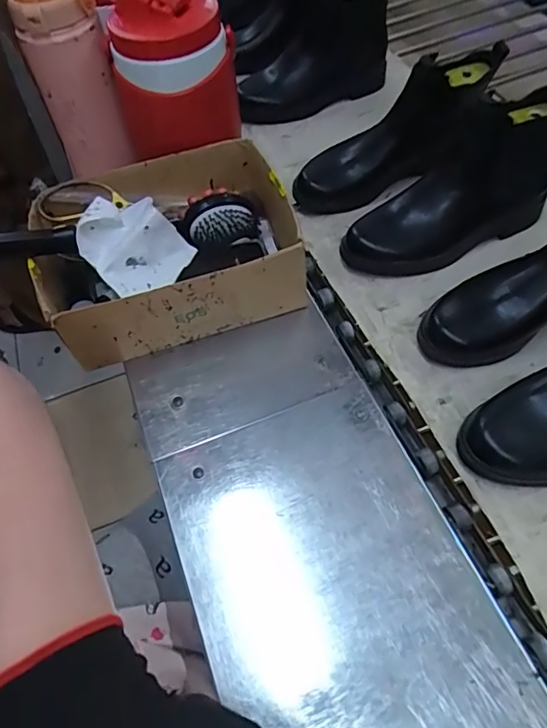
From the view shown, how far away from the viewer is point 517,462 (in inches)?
19.48

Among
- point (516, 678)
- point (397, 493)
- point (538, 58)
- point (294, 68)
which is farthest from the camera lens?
point (538, 58)

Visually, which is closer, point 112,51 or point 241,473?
point 241,473

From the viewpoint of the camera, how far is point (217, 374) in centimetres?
56.3

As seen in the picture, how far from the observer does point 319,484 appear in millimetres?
491

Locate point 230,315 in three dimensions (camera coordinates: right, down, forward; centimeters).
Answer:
(-4.7, -5.3, 56.0)

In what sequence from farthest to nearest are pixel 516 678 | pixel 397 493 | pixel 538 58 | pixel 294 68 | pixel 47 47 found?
pixel 538 58 > pixel 294 68 > pixel 47 47 > pixel 397 493 > pixel 516 678

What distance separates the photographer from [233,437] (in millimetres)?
521

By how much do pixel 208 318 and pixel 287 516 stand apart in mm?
217

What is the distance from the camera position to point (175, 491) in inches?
19.52

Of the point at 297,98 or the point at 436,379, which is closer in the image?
the point at 436,379

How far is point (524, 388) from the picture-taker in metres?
0.505

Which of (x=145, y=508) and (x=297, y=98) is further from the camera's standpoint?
(x=297, y=98)

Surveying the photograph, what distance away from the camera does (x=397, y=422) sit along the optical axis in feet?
1.815

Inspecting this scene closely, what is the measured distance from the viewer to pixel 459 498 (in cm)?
51.2

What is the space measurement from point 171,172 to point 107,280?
17.9 centimetres

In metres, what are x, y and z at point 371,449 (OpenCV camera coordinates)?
(0.092, 0.081, 0.504)

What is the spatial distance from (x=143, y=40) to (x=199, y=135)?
17.8 cm

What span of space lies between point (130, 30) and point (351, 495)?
1.740ft

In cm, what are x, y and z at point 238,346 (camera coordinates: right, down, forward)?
(-4.0, -2.1, 58.5)

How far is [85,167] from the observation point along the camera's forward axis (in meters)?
0.729

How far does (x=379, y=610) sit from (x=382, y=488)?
0.100 metres

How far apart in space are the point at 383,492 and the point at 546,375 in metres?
0.189
